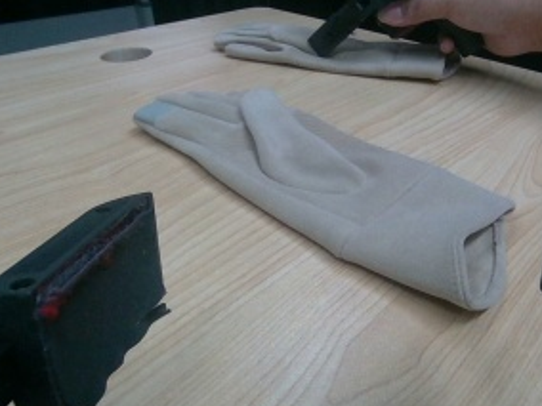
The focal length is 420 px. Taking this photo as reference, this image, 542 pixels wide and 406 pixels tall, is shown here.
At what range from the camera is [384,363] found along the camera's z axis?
141 mm

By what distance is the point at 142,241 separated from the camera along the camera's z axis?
8.6cm

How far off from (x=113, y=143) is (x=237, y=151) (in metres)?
0.084

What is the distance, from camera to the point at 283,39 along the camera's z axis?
0.402 meters

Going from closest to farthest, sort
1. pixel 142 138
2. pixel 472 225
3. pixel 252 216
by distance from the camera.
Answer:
1. pixel 472 225
2. pixel 252 216
3. pixel 142 138

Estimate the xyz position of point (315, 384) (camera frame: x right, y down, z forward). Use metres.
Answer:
(0.015, 0.060, 0.137)

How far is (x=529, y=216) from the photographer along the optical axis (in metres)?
0.199

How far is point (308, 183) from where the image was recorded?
9.13 inches

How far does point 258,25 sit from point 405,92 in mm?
205

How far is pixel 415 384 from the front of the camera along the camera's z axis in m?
0.134

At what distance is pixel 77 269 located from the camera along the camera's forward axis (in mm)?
69

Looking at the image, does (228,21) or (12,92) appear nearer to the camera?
(12,92)

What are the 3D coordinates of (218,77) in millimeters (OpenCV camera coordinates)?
(-46, -112, 374)

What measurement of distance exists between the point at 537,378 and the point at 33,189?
0.835ft

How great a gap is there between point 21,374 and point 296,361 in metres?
0.097

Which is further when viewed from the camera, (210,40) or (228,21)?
(228,21)

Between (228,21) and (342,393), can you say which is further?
(228,21)

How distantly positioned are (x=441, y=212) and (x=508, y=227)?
40mm

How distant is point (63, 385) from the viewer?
0.214 ft

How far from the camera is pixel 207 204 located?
221mm

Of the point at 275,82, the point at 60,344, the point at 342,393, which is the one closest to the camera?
the point at 60,344

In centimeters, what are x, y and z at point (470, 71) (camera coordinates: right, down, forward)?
(18.7, -12.4, 37.0)

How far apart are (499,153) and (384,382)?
0.181 metres
